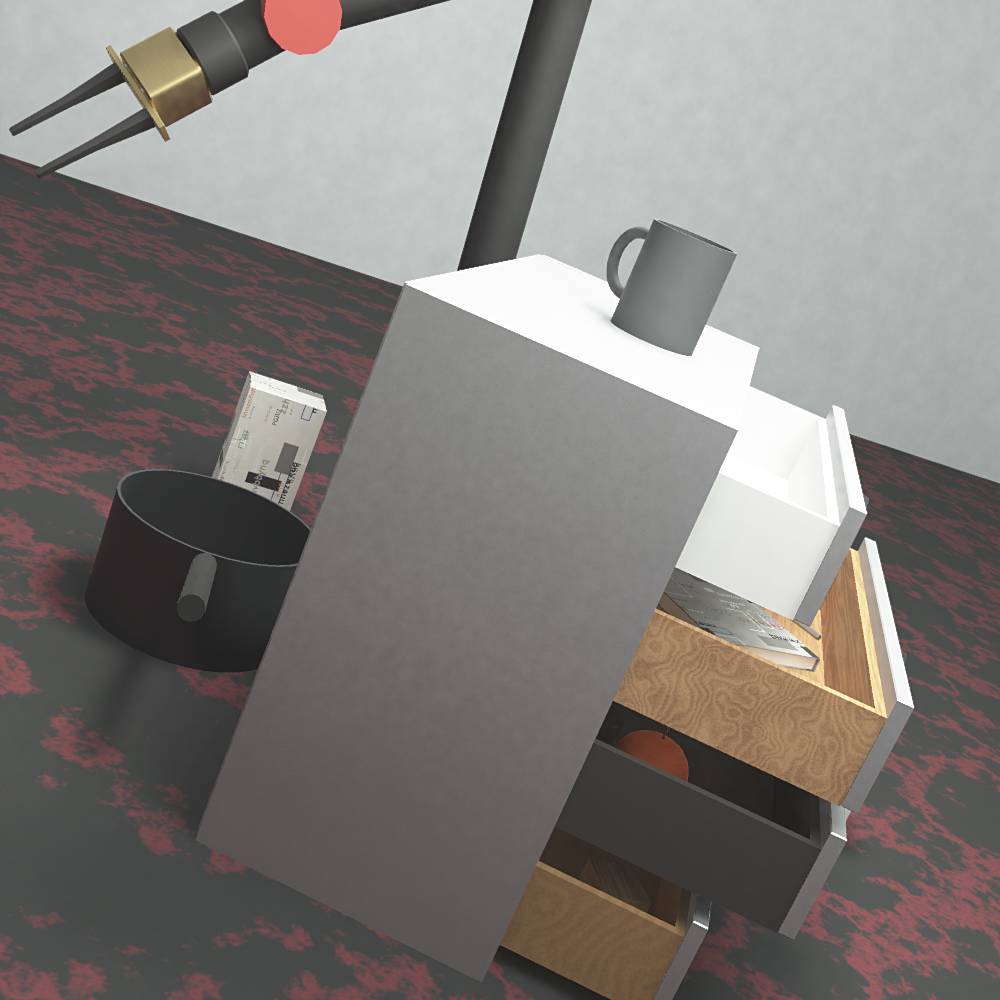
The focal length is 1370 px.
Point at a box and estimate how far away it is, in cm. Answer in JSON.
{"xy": [271, 438], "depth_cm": 162.6}
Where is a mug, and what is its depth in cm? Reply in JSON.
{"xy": [668, 285], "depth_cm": 107.9}
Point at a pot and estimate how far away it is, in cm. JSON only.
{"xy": [162, 563], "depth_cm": 122.8}
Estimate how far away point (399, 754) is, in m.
0.972
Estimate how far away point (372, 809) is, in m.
0.985
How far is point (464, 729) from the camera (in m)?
0.957
